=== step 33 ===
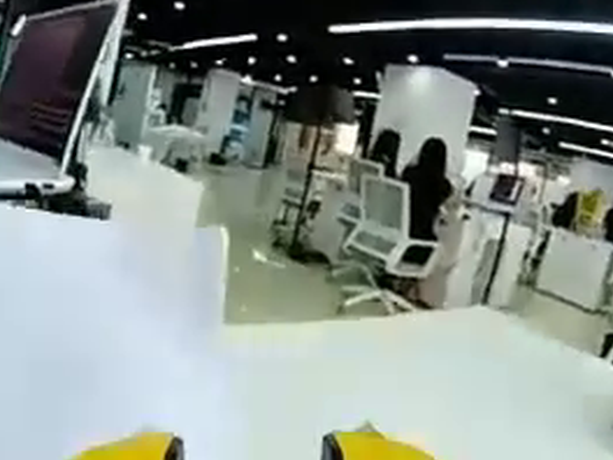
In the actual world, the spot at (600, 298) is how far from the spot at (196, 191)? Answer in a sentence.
A straight line from the spot at (600, 298) to the spot at (196, 191) would be 4.66 meters long.
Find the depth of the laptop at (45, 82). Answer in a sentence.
The photo places the laptop at (45, 82) at a depth of 0.62 meters.
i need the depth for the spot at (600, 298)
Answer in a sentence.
The distance from the camera to the spot at (600, 298) is 4.67 meters.
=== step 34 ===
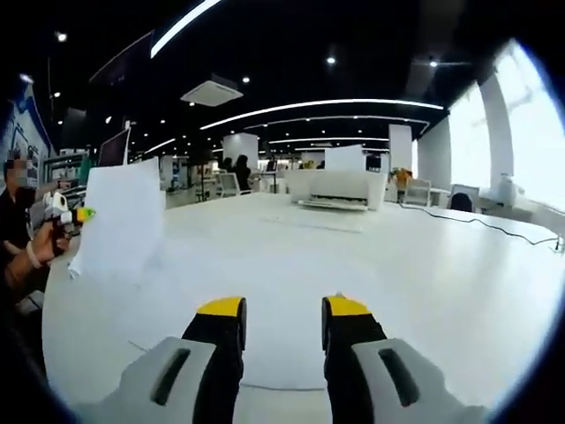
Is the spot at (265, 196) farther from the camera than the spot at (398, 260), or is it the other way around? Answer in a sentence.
Looking at the spot at (265, 196) and the spot at (398, 260), the one further back is the spot at (265, 196).
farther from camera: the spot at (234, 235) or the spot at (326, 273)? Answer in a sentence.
In terms of distance to the camera, between the spot at (234, 235) and the spot at (326, 273) the larger belongs to the spot at (234, 235).
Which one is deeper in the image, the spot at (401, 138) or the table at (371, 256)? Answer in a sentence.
Of the pair the table at (371, 256) and the spot at (401, 138), the one farther out is the spot at (401, 138).
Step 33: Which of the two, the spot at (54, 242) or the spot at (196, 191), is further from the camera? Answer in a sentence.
For the spot at (54, 242) versus the spot at (196, 191), the deeper object is the spot at (196, 191).
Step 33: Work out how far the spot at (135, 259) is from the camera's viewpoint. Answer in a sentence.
Seen from the camera, the spot at (135, 259) lies at a depth of 0.21 meters.
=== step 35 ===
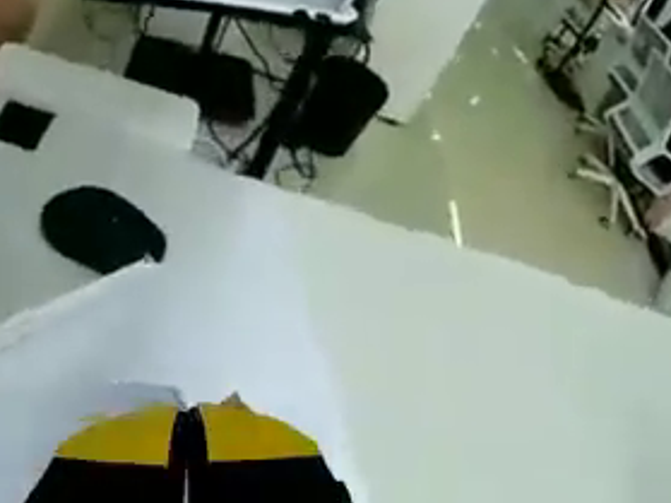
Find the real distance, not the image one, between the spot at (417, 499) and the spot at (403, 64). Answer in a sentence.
The actual distance between the spot at (417, 499) and the spot at (403, 64) is close to 1.82 meters.
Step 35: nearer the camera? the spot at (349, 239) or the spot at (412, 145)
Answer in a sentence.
When the spot at (349, 239) and the spot at (412, 145) are compared by distance to the camera, the closer is the spot at (349, 239).
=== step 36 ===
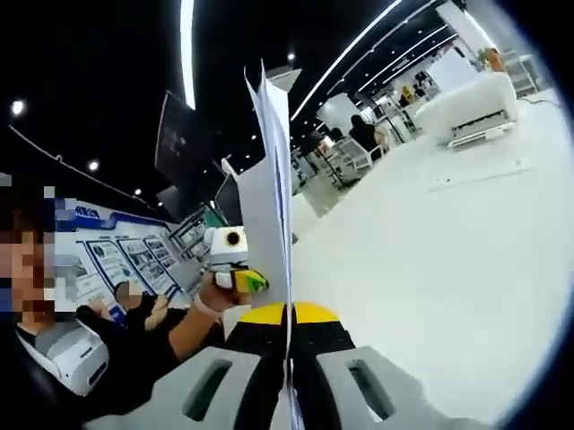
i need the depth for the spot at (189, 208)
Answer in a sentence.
From the lens, the spot at (189, 208) is about 1.55 meters away.
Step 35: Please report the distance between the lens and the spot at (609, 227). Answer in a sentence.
The spot at (609, 227) sits 2.80 meters from the camera.
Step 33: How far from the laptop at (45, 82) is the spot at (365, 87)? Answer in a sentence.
The estimated distance from the laptop at (45, 82) to the spot at (365, 87) is 5.26 meters.
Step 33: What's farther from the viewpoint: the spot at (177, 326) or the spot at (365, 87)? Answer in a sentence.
Of the spot at (177, 326) and the spot at (365, 87), the more distant from the viewpoint is the spot at (365, 87).
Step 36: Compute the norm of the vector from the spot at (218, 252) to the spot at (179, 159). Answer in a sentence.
Taking depth into account, the spot at (218, 252) and the spot at (179, 159) are 0.79 meters apart.
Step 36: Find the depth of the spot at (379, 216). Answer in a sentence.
The spot at (379, 216) appears at a camera distance of 0.44 meters.
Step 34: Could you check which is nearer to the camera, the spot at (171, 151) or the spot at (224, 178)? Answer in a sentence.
Comparing the spot at (171, 151) with the spot at (224, 178), the nearer to the camera is the spot at (224, 178).
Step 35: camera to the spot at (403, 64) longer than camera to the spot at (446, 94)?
no
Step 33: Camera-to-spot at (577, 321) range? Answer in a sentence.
The spot at (577, 321) sits 4.30 meters from the camera.
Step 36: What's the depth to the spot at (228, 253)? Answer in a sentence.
The spot at (228, 253) has a depth from the camera of 0.30 meters.
